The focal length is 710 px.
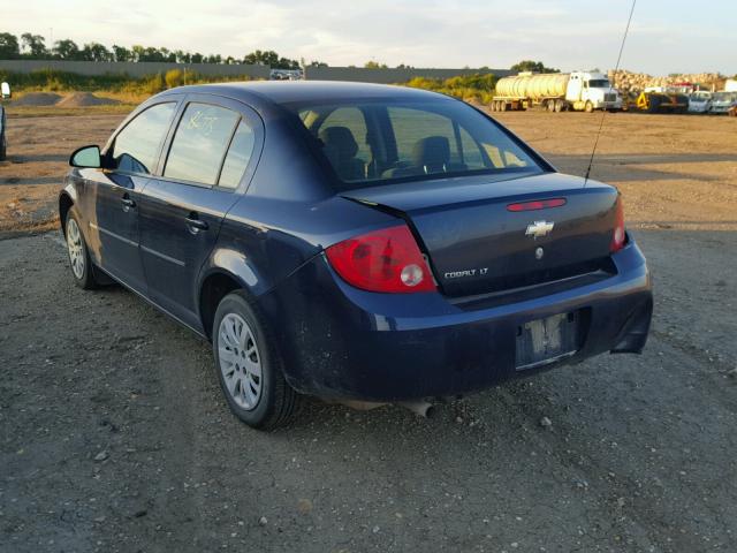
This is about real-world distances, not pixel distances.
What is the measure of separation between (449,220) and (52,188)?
11.3 meters

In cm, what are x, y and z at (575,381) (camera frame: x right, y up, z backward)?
(123, -63, -421)

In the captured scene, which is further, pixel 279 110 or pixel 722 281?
pixel 722 281

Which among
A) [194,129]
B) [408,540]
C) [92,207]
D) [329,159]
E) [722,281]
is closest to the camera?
[408,540]

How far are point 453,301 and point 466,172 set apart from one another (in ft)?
3.01

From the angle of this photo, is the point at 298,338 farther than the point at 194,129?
No

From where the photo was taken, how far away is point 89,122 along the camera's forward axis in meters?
31.8

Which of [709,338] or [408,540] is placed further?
[709,338]

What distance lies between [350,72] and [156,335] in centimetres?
7298

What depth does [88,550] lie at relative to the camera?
2.71 m

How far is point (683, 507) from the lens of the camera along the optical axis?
2949mm

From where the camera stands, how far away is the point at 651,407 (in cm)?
388

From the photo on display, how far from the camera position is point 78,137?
23.9 metres

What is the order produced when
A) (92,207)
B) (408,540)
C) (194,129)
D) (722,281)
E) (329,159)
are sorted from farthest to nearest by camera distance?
(722,281)
(92,207)
(194,129)
(329,159)
(408,540)

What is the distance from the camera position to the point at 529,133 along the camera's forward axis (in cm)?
2780

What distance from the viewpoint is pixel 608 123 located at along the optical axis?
3262cm

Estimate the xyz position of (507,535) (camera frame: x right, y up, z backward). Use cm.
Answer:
(55, -102, -278)

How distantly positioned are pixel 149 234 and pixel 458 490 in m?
2.45

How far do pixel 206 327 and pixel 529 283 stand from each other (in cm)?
182

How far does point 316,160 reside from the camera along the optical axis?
3.32 m

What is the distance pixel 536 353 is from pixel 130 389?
2384 millimetres

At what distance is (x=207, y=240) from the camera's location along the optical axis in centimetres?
367

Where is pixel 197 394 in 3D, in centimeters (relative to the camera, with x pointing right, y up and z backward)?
(-99, -68, -409)
